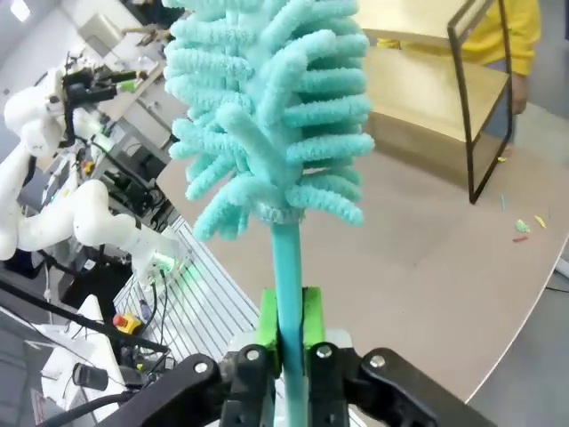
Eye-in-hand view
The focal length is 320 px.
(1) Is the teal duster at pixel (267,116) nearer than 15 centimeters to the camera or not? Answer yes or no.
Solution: yes
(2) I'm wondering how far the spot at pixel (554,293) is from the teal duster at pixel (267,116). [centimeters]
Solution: 156.6 centimeters
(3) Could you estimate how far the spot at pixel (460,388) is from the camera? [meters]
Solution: 0.399 meters
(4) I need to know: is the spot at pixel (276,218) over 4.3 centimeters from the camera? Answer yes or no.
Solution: yes
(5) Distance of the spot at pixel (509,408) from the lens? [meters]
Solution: 0.916 meters
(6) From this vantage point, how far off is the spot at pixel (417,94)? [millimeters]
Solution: 515 millimeters
